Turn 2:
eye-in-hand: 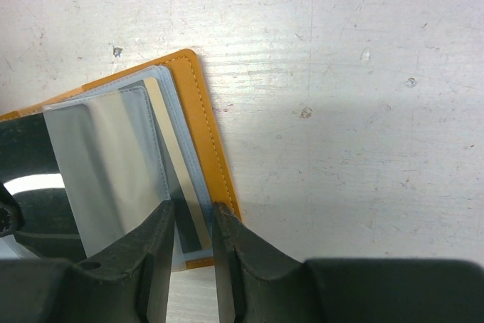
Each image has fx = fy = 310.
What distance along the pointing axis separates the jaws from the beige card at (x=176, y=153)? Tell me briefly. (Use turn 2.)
Looks like 1.9 centimetres.
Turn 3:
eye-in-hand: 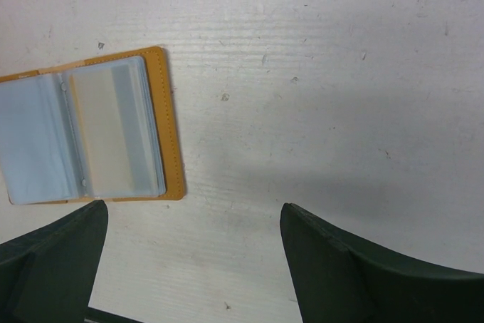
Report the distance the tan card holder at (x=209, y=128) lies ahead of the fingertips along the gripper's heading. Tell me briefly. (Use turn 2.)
Approx. 2.6 centimetres.
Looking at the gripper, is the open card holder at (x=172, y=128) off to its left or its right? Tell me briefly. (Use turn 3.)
Left.
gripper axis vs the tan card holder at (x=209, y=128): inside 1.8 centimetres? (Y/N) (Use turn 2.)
N.
